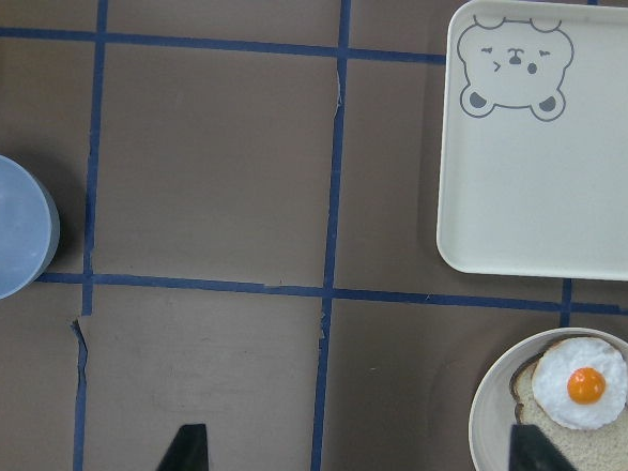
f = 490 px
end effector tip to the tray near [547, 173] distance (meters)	0.42
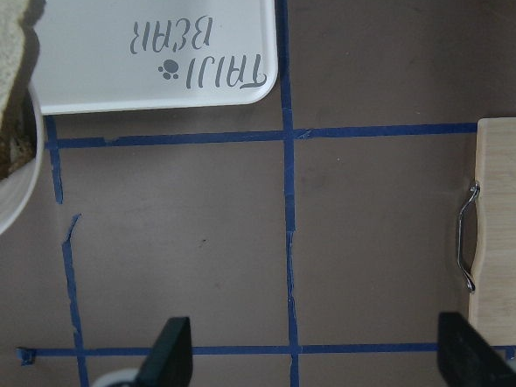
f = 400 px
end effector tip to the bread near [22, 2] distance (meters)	0.24
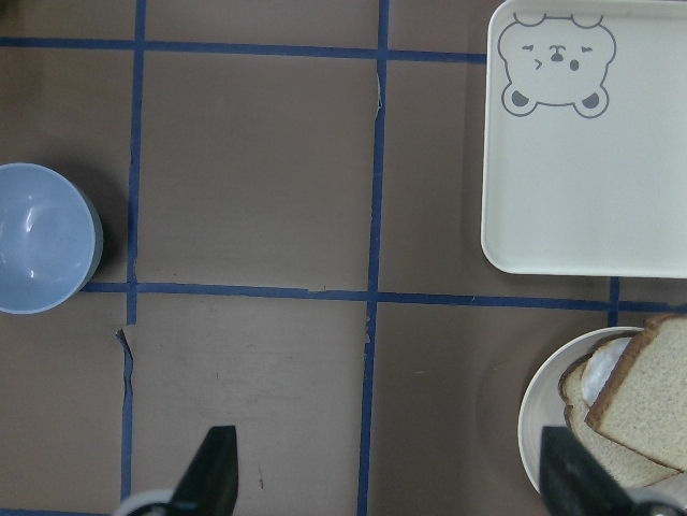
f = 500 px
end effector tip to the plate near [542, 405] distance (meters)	0.39
